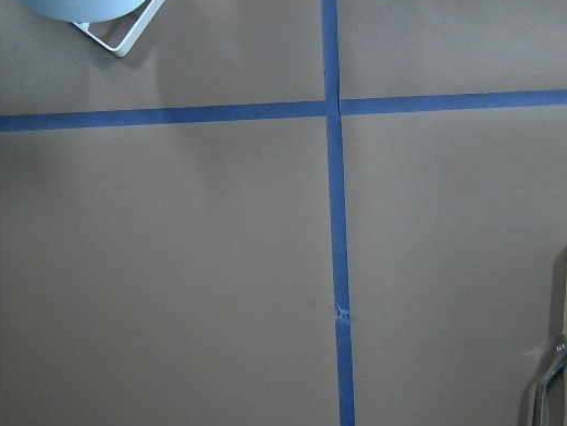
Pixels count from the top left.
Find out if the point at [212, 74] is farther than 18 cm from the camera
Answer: Yes
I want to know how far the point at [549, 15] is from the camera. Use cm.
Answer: 33 cm
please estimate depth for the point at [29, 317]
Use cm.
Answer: 32 cm
